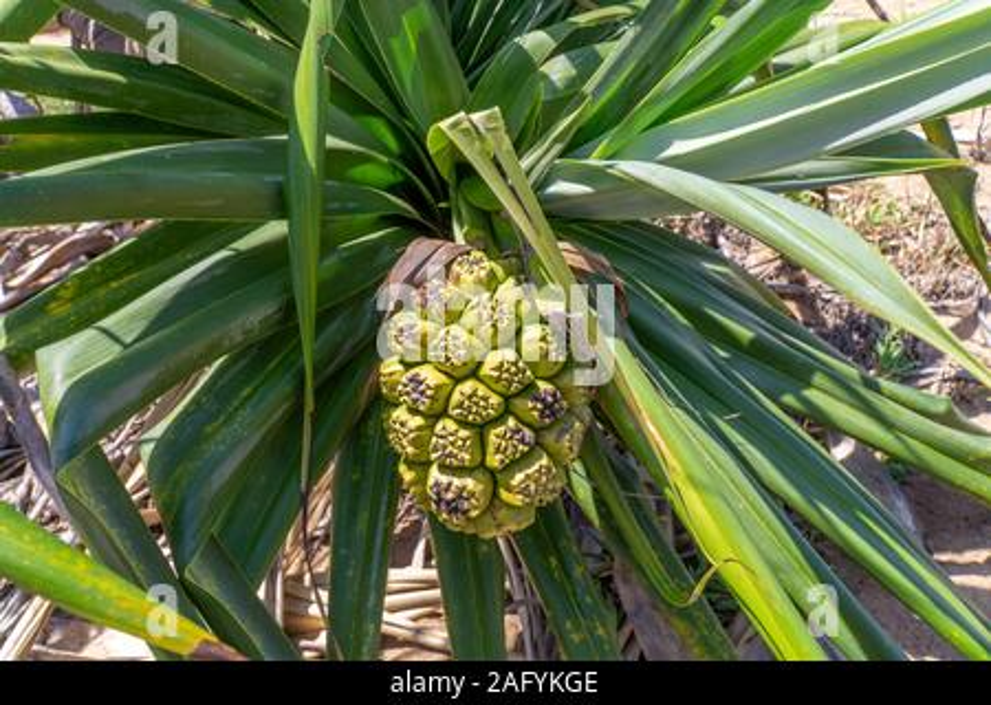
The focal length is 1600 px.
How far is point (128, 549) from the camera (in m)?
0.987
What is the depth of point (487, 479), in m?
1.090
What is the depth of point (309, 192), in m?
1.017
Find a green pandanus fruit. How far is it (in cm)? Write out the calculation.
Location: (483, 399)
Opposite edges: (465, 254), (498, 534)
Span in the image = √((498 - 465)² + (534 - 254)²) = 282 px
Real span ≈ 19.1 cm
Depth = focal length · real span / span in the image = 1600 · 19.1 / 282 = 108.4 cm
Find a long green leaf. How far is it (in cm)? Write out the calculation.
Location: (362, 538)
Opposite edges: (353, 659), (373, 406)
Span in the image = √((373 - 353)² + (659 - 406)²) = 254 px
Real span ≈ 19.8 cm
Depth = focal length · real span / span in the image = 1600 · 19.8 / 254 = 124.7 cm
